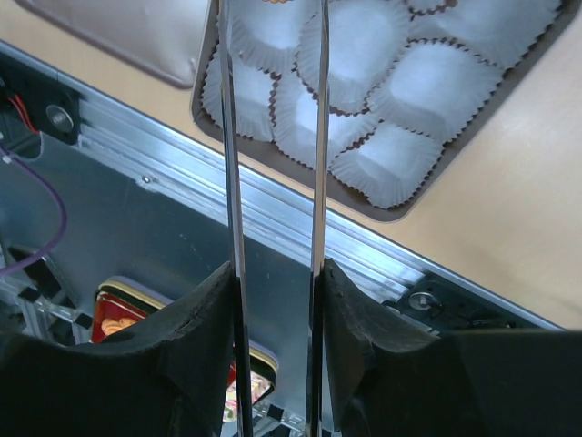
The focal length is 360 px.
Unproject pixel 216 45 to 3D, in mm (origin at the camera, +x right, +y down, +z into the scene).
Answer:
(-54, -124, 253)

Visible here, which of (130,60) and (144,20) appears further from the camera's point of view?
(130,60)

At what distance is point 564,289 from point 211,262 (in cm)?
38.9

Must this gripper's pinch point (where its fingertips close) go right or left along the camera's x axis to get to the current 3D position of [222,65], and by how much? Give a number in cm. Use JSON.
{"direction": "left", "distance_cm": 4.5}

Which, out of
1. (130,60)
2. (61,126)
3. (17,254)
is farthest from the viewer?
(17,254)

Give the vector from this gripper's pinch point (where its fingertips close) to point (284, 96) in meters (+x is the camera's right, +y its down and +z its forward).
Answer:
(-0.001, -0.113, 0.120)

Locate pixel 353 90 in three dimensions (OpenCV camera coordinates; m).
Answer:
(0.043, -0.093, 0.256)

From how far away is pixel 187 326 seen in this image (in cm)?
8.0

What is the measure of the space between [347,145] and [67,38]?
271 mm

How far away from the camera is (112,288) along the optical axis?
0.531m

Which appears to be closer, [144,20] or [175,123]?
[144,20]

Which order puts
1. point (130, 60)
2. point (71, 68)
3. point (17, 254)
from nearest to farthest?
point (130, 60) → point (71, 68) → point (17, 254)

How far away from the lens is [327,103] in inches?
10.15

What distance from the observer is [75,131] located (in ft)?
1.272

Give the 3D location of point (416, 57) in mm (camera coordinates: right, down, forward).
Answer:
(82, -108, 236)

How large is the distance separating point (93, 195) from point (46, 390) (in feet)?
1.577

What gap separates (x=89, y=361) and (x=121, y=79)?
354mm

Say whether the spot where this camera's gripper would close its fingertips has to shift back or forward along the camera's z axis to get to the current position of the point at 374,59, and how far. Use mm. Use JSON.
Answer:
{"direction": "forward", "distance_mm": 91}

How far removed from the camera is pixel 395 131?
27.6 centimetres

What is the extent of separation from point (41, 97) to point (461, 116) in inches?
15.80

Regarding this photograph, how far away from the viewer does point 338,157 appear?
291mm

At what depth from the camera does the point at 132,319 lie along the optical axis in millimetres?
551

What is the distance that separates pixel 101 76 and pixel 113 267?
31.4 centimetres

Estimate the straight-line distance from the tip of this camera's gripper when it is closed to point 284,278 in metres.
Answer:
0.304

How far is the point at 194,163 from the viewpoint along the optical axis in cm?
37.5

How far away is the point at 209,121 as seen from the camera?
0.936 feet
